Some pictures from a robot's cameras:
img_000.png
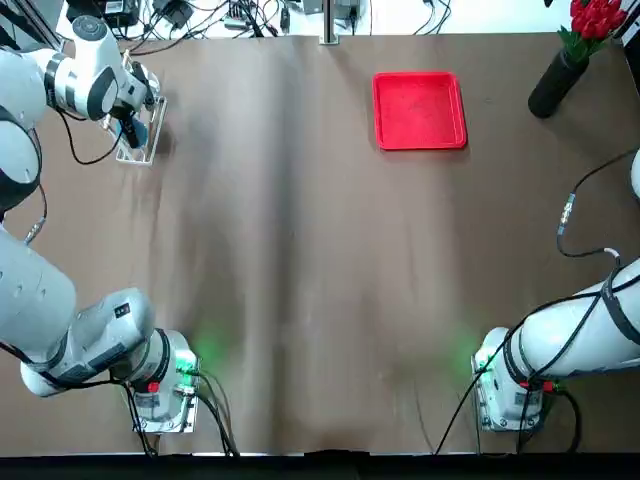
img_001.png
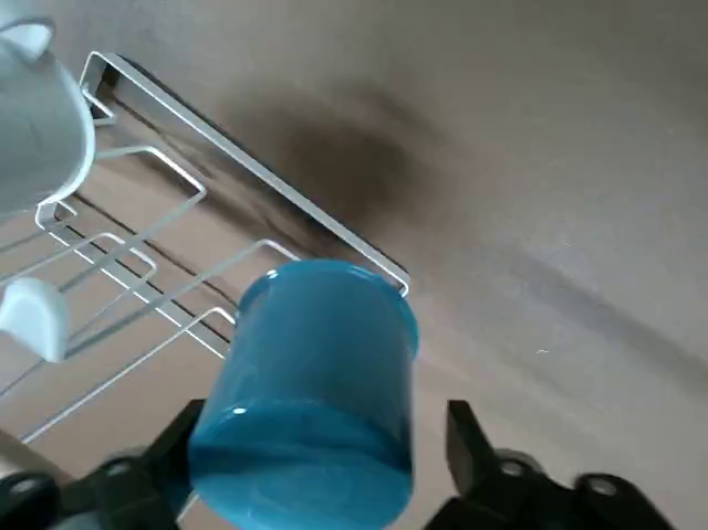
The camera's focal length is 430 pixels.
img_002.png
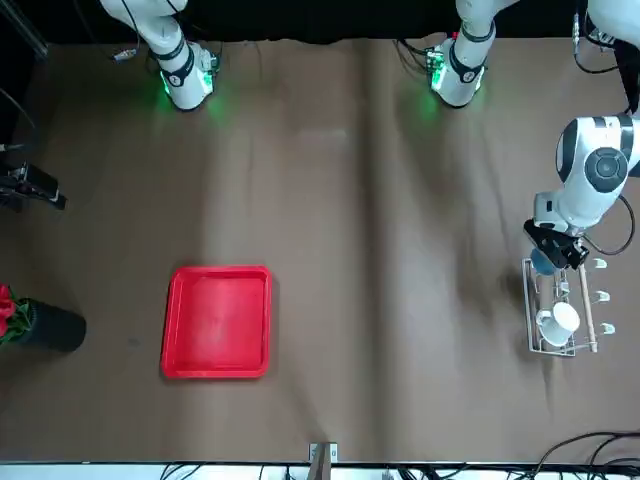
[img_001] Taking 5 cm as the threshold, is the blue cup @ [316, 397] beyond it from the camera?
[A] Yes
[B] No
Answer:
[A]
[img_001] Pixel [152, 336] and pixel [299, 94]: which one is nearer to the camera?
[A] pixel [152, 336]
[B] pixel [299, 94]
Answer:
[B]
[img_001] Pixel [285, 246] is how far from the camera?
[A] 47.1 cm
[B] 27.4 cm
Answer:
[B]
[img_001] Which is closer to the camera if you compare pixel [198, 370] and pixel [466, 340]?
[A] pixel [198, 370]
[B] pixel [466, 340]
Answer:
[B]
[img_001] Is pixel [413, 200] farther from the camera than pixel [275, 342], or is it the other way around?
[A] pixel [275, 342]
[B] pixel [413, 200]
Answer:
[B]
